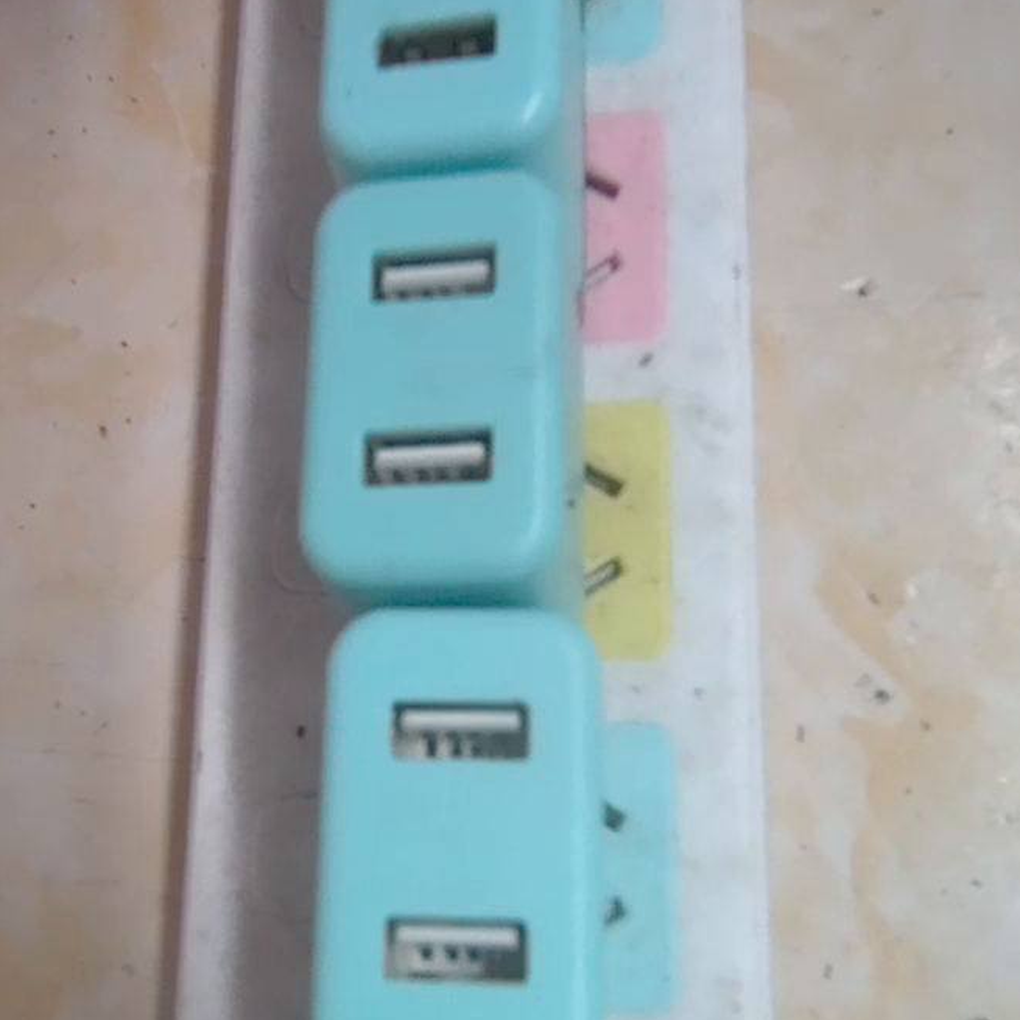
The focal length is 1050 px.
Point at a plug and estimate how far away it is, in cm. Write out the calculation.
Location: (443, 405)
Edge pixels: (441, 176), (441, 603)
Apparent size = 603 - 176 = 427 px
Real size: about 4.0 cm
Distance from the camera = focal length * real size / apparent size = 1050 * 4.0 / 427 = 9.8 cm
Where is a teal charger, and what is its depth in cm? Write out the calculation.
Location: (463, 703)
Edge pixels: (320, 848), (602, 853)
Apparent size = sqrt((602 - 320)^2 + (853 - 848)^2) = 282 px
Real size: about 2.5 cm
Distance from the camera = focal length * real size / apparent size = 1050 * 2.5 / 282 = 9.3 cm
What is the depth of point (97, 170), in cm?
20.3
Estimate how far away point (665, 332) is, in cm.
14.4
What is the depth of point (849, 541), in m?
0.165
